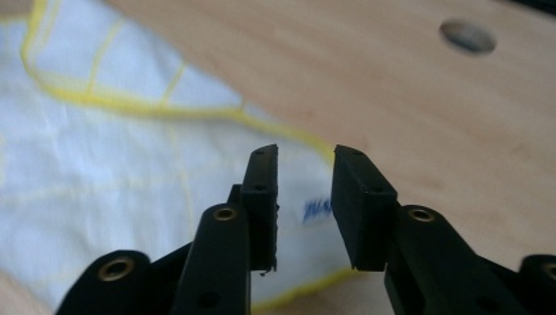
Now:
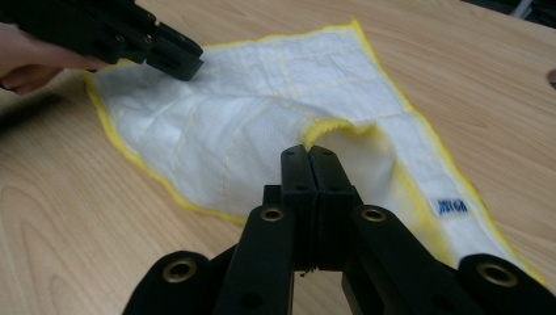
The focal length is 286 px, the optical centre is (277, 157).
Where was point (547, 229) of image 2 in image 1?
[427, 178]
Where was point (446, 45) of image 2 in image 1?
out of view
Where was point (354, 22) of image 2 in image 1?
out of view
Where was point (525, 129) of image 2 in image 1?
[416, 81]
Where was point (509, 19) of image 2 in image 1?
out of view
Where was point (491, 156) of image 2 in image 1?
[382, 110]
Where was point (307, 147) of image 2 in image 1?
moved
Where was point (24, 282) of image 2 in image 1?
out of view
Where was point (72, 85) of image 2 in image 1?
out of view
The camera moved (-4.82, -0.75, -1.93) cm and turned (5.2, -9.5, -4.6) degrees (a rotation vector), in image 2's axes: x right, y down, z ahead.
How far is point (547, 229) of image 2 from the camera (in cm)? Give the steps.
Match in image 1: (427, 178)
Lens distortion: small
With the camera's turn undone = (427, 178) rotated by (-5.2, 9.5, 4.6) degrees = (493, 224)
Parallax in x = 493 - 547 = -54 px
Pixels from centre = 493 - 277 = 216 px
Depth = (focal length * move right - pixels from centre * move ahead) / parallax = (286 * (-4.82) - 216 * (-1.93)) / (-54) = (-1378.52 - (-416.88)) / (-54) = -961.64 / (-54) = 17.8 cm
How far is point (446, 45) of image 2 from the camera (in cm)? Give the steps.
Match in image 1: out of view, so can't triangulate
Depth by eye ≈ 29.0 cm
